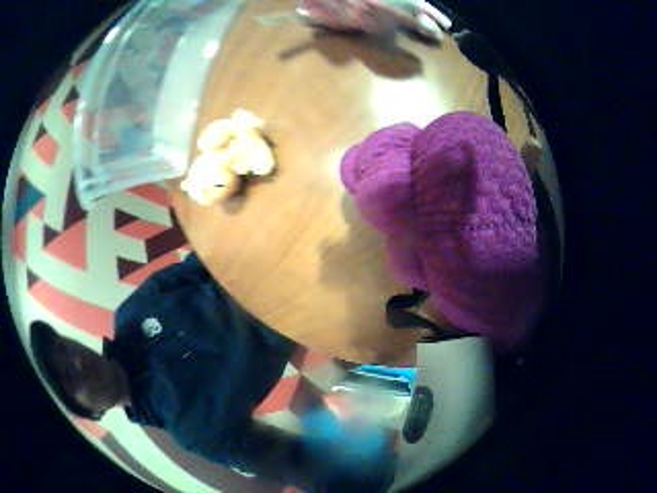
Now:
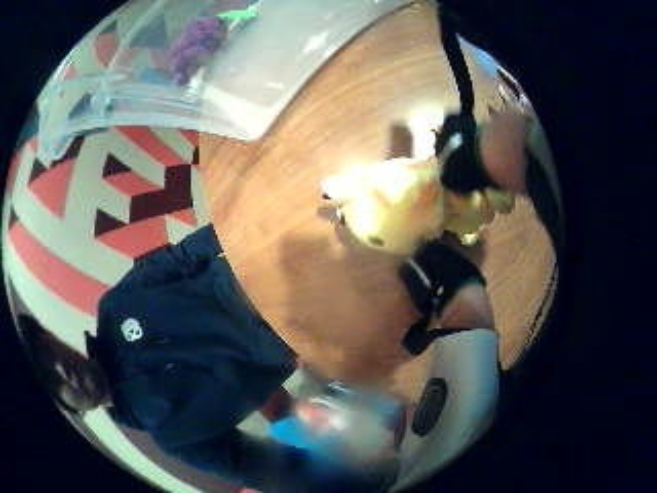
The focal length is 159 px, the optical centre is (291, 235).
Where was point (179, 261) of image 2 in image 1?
[184, 274]
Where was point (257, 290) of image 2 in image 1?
[213, 266]
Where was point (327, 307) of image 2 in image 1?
[240, 260]
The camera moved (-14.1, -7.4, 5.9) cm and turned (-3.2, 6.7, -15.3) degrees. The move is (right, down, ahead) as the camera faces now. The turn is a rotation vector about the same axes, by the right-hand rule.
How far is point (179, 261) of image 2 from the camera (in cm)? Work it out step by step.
Match in image 1: (184, 274)
Lens distortion: too large to triangulate
Depth ≈ 38.7 cm
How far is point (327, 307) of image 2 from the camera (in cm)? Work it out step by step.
Match in image 1: (240, 260)
Lens distortion: small
Without the rotation = (240, 260) rotated by (3.2, -6.7, 15.3) degrees = (215, 235)
Shift in x = 215 - 327 = -112 px
Pixels from centre = 215 - 291 = -76 px
Depth = (focal length × move right - pixels from centre × move ahead) / shift = (159 × (-14.1) - (-76) × 5.9) / (-112) = (-2241.9 - (-448.4)) / (-112) = -1793.5 / (-112) = 16.0 cm
